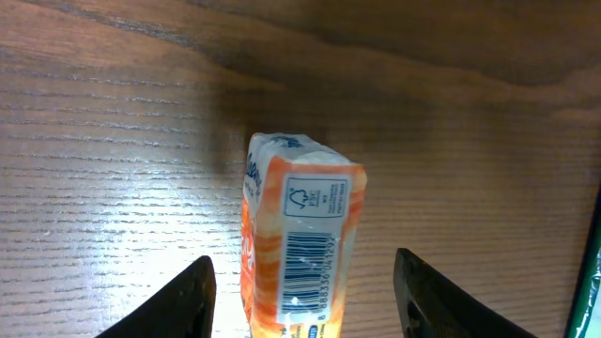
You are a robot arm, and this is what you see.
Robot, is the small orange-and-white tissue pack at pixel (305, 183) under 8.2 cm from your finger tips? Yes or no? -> yes
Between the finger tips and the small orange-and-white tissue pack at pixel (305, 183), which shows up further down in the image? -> the finger tips
